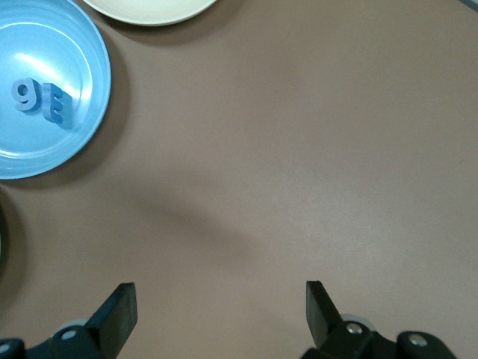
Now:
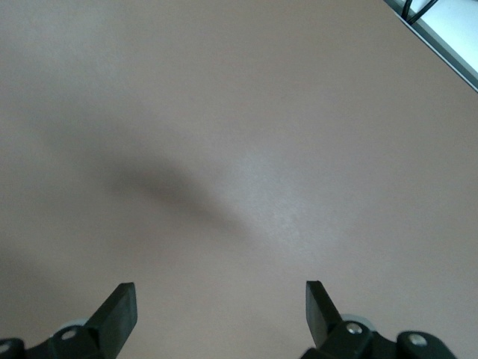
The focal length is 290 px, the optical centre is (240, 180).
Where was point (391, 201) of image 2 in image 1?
out of view
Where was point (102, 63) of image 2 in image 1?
[288, 156]
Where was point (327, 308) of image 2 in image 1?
on the gripper
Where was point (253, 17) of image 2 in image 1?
[418, 90]
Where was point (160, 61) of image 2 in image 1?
[341, 146]
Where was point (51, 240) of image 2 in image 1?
[265, 332]
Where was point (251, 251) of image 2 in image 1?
[452, 316]
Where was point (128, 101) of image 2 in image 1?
[317, 188]
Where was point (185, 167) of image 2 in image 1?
[378, 242]
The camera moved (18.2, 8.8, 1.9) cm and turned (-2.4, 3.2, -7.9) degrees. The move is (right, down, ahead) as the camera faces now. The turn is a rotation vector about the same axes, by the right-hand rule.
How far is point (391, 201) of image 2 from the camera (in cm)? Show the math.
In image 1: out of view, so can't triangulate
Estimated depth ≈ 32.8 cm
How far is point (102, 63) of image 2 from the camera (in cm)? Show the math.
In image 1: (288, 156)
Lens distortion: small
With the camera's turn undone = (288, 156) rotated by (2.4, -3.2, 7.9) degrees = (275, 150)
Shift in x = 275 - 102 = 173 px
Pixels from centre = 275 - 240 = 35 px
Depth = (focal length × move right - pixels from centre × move ahead) / shift = (290 × 18.2 - 35 × 1.9) / 173 = (5278 - 66.5) / 173 = 5211.5 / 173 = 30.1 cm
